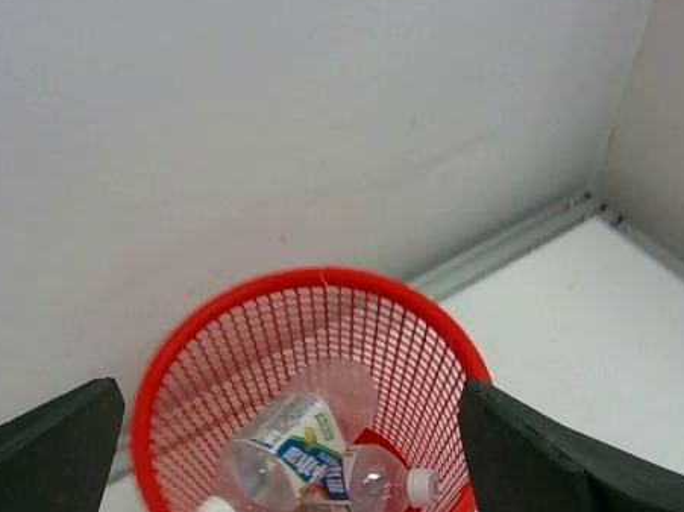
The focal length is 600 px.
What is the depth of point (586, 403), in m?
0.634
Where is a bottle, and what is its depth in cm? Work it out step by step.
Location: (302, 430)
Opposite edges: (251, 421), (314, 482)
Span in the image = √((314 − 251)² + (482 − 421)²) = 88 px
Actual span ≈ 6.7 cm
Distance from the camera = focal length × actual span / span in the image = 600 × 6.7 / 88 = 45.7 cm
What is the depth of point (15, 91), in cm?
39.8
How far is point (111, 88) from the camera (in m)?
0.429
